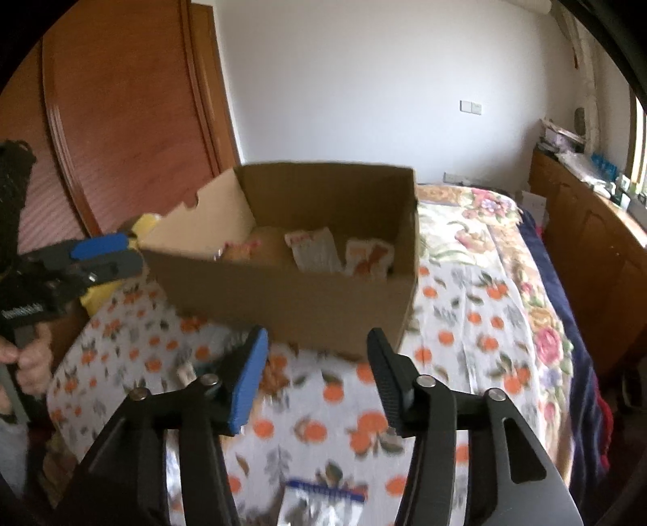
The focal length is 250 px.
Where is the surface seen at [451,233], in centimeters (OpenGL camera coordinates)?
(49.9, 12.8, -82.8)

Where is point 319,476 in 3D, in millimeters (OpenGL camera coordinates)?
(2, -177, -158)

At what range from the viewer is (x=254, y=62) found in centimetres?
144.8

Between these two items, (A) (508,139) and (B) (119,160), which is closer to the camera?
(B) (119,160)

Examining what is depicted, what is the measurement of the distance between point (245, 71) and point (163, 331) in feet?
7.00

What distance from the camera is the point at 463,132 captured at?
139.5 cm

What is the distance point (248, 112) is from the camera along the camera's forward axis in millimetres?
1779

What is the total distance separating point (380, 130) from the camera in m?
1.61

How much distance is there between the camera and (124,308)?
0.33 metres

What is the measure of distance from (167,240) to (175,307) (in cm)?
10.1

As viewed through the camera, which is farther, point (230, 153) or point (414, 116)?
point (230, 153)

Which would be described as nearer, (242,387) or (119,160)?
(242,387)

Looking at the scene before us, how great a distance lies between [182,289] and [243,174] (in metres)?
0.24

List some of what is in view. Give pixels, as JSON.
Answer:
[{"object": "wooden wardrobe", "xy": [121, 113]}, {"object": "white packet", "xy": [320, 506]}]

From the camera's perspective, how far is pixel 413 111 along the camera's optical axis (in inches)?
56.51

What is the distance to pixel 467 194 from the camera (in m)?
0.99

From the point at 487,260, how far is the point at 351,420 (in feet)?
2.46

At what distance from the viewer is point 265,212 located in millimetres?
442
